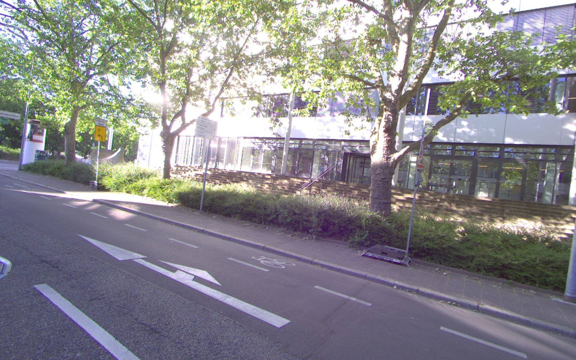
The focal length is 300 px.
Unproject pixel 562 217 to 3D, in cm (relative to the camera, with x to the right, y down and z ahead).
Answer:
(1095, 113, 1188)

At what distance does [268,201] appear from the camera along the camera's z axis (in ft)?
33.6

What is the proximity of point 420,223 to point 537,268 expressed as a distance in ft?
8.48

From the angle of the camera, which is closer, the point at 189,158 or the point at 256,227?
the point at 256,227

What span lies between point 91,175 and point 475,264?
1772cm

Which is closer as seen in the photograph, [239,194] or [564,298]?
[564,298]

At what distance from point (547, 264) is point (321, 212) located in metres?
5.38

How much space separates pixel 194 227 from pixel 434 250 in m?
6.60

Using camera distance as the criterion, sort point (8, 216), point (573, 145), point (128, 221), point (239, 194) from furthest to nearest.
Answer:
1. point (573, 145)
2. point (239, 194)
3. point (128, 221)
4. point (8, 216)

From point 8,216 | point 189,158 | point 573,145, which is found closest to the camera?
point 8,216

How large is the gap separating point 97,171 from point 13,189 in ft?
12.9

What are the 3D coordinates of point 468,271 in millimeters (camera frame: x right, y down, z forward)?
(4169, 1876, 6882)

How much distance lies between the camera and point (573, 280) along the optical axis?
226 inches

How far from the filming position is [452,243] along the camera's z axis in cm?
733

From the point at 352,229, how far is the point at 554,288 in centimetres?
442

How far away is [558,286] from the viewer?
6.08 metres

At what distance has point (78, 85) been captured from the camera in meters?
17.6

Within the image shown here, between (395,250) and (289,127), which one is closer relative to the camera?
(395,250)

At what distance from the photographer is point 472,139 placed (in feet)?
59.1

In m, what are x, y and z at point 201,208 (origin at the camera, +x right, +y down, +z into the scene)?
(-3.34, 0.73, 11.30)

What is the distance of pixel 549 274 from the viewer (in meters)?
6.21

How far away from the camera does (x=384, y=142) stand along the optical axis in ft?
28.4

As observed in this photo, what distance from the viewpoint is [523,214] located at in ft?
41.2
